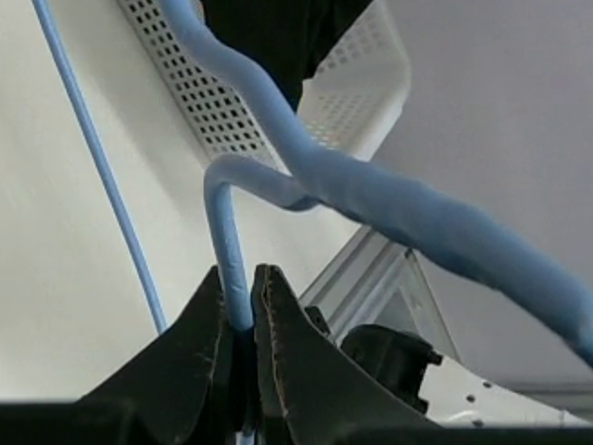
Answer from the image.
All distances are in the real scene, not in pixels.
how far the spot at column 572, row 211 from the spot at column 208, row 134
A rough figure will do. Write numbers in words.
four hundred six millimetres
Which sits closer to the camera, the spot at column 572, row 308 or the spot at column 22, row 125, in this frame?
the spot at column 572, row 308
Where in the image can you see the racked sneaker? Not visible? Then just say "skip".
skip
Distance from camera to the basket at column 197, row 99: does it exceed 250 millimetres? Not visible? Then just say "skip".
yes
